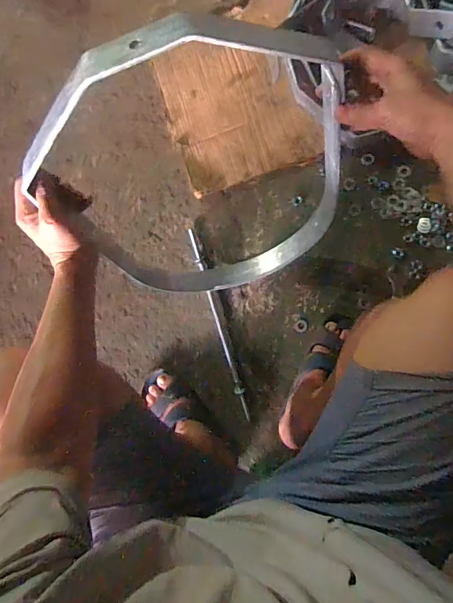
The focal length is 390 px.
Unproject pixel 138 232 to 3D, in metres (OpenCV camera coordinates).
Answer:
(-0.201, -0.157, 0.884)

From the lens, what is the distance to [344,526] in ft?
1.058

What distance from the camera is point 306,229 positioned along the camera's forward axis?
2.416 feet

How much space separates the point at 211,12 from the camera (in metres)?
0.866

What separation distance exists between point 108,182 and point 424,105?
699mm

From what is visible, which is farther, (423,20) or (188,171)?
(188,171)

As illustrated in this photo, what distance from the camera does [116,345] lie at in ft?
2.900

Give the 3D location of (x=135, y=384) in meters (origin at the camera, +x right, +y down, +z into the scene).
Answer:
(-0.206, 0.188, 0.878)

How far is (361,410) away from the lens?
41.7 centimetres

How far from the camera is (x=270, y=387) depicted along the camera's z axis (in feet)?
2.786

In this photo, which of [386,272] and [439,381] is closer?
[439,381]

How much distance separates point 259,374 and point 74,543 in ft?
1.894

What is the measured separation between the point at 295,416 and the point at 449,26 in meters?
0.706

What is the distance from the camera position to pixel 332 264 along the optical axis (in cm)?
81.8

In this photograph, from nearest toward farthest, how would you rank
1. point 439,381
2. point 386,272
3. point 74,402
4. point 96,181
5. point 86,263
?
1. point 439,381
2. point 74,402
3. point 86,263
4. point 386,272
5. point 96,181

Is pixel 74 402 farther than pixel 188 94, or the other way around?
pixel 188 94

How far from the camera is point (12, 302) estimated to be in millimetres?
958

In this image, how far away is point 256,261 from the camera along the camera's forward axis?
2.704 feet

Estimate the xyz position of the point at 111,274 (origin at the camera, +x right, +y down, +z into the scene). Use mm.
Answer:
(-264, -62, 889)

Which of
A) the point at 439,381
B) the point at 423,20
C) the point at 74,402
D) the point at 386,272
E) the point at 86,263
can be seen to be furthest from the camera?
the point at 386,272

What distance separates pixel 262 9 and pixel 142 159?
0.408m

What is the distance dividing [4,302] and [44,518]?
0.767 metres

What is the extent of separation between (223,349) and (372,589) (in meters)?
0.577
